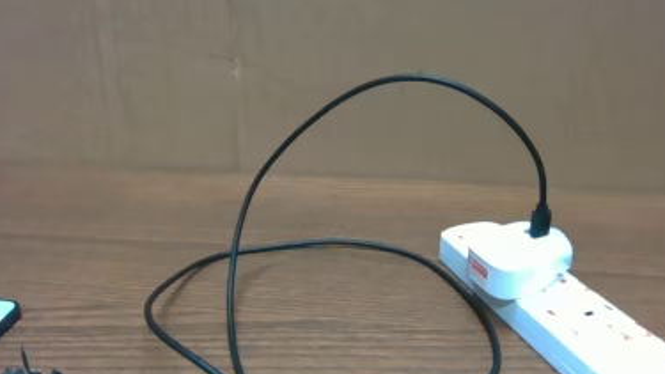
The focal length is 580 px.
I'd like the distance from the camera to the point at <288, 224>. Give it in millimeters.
538
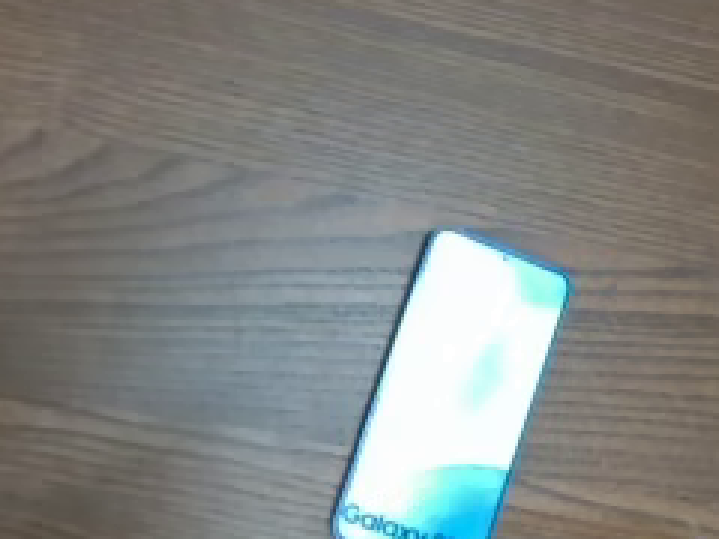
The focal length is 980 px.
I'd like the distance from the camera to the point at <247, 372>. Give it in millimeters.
450
